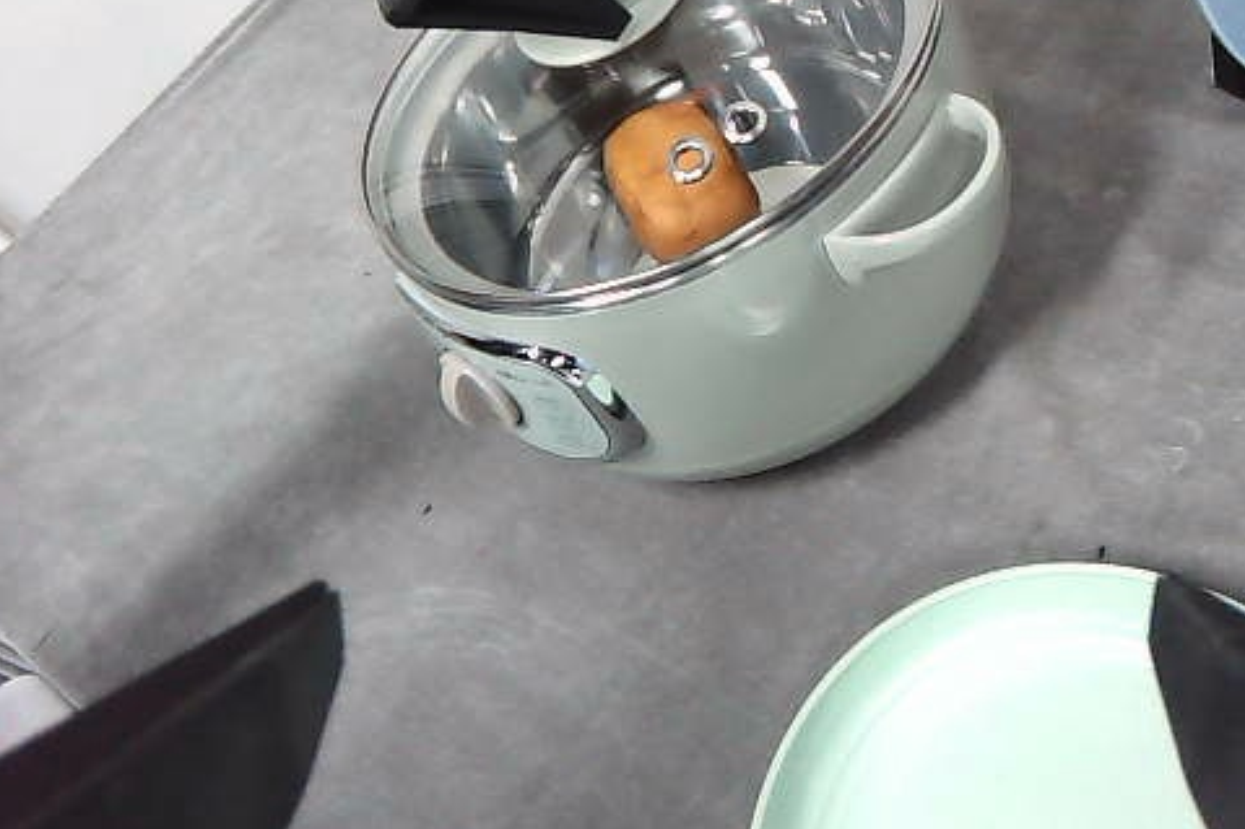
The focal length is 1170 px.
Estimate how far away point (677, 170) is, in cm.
46.5
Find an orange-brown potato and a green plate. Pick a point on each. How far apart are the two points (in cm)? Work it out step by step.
Orange-brown potato: at (677, 219), depth ≈ 46.1 cm
Green plate: at (975, 799), depth ≈ 37.4 cm
Gap in the image plane ≈ 21.7 cm
Depth gap = 46.1 - 37.4 = 8.7 cm
Total distance = √(gap in the image plane² + depth gap²) = √(21.7² + 8.7²) = 23.4 cm
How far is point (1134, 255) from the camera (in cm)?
48.3
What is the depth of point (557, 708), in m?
0.455
